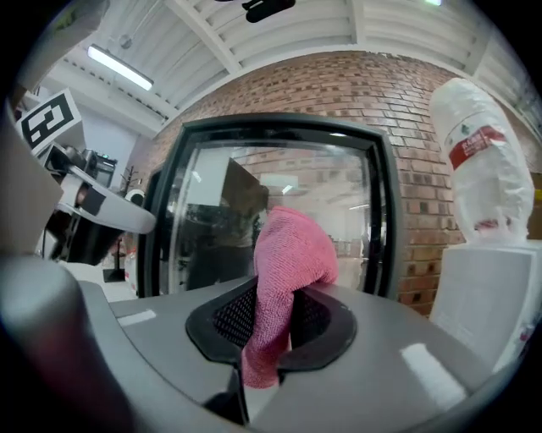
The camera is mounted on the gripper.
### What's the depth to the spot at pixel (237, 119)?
17.6 cm

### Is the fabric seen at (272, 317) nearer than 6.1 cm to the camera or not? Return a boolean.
false

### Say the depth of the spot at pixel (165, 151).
130.5 cm

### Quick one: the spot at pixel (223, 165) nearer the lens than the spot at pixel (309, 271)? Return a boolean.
false

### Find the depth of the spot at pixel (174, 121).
150.7 cm

